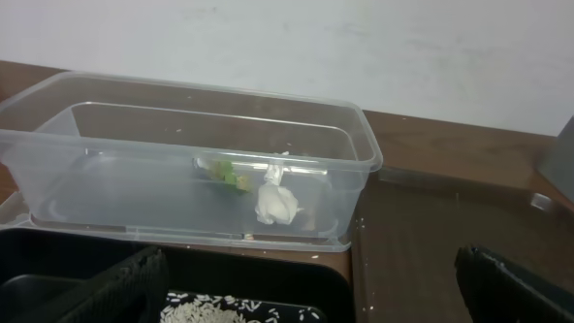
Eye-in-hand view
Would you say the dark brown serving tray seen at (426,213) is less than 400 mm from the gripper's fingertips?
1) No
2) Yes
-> 2
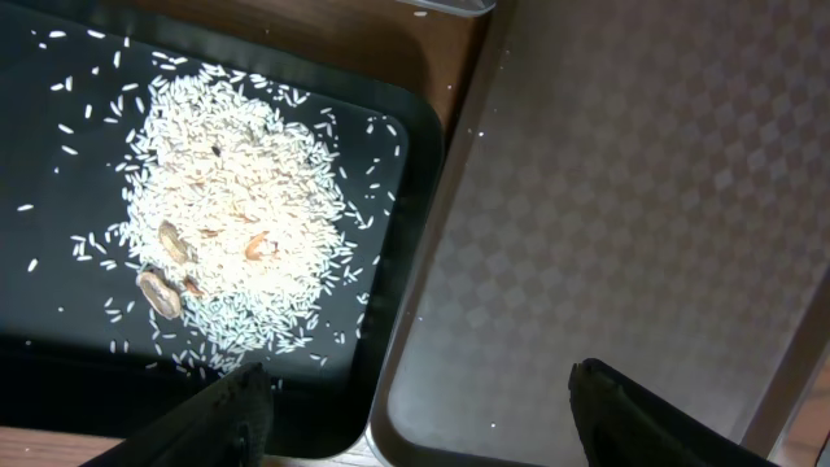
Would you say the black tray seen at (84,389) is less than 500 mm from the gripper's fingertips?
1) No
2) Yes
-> 2
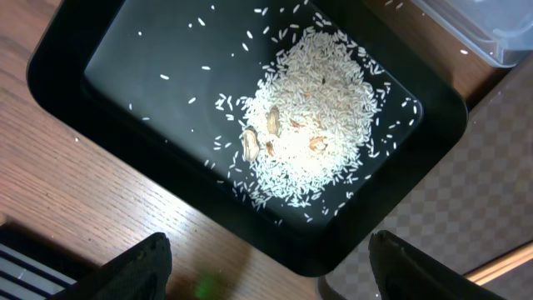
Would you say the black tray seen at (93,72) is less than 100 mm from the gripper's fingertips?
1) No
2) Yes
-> 1
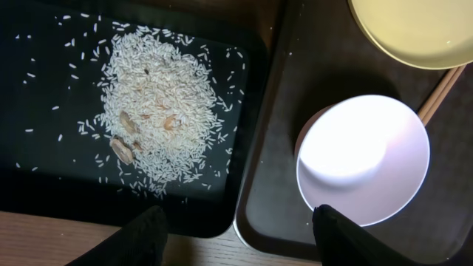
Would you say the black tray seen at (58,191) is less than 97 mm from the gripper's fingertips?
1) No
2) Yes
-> 1
